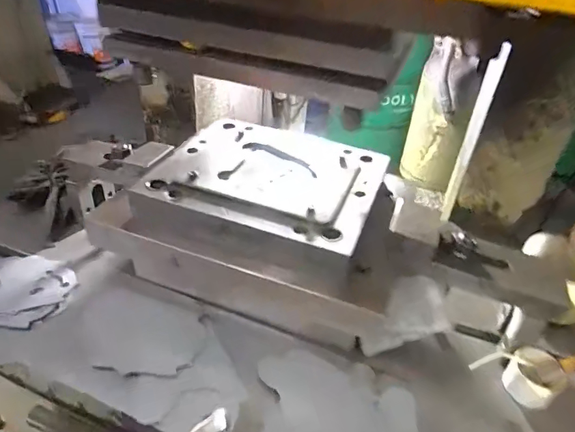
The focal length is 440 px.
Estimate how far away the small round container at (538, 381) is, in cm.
60.9
